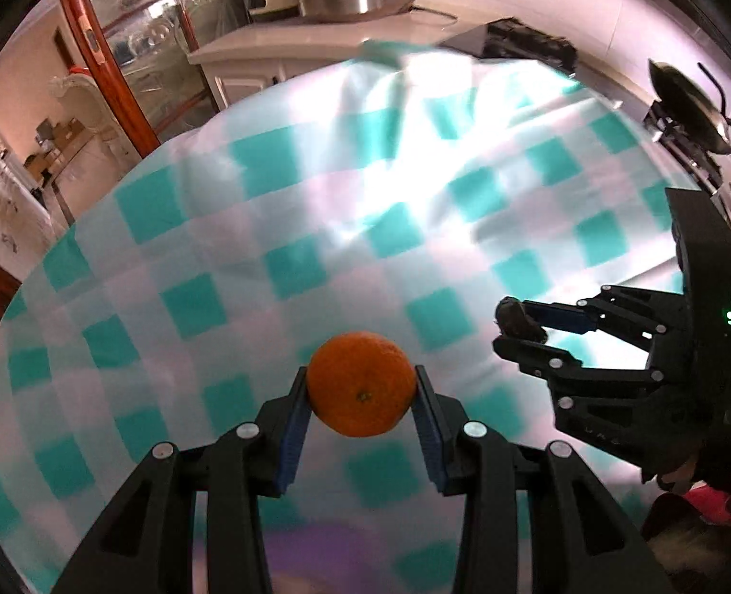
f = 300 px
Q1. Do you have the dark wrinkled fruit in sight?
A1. yes

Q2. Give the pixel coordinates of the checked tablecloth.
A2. <196, 308>

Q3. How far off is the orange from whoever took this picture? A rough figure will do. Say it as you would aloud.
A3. ten centimetres

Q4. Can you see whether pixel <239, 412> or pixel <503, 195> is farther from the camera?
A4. pixel <503, 195>

